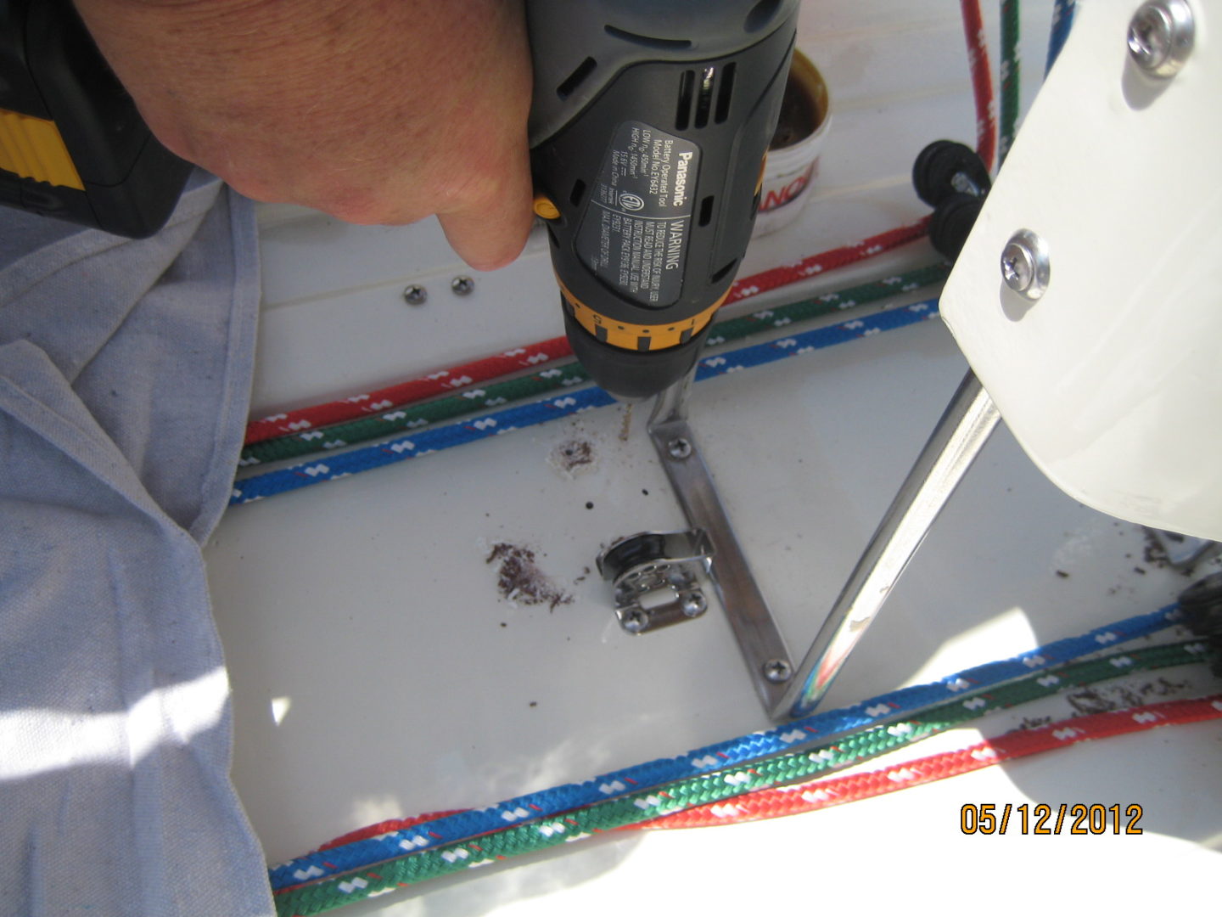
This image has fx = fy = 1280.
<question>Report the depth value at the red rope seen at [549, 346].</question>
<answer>Around 53.3 cm.</answer>
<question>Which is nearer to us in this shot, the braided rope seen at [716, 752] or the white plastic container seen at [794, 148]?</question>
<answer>The braided rope.</answer>
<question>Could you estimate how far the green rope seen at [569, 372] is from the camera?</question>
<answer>Around 52.5 cm.</answer>
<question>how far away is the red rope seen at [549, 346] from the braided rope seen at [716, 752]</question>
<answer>Around 18.2 cm.</answer>
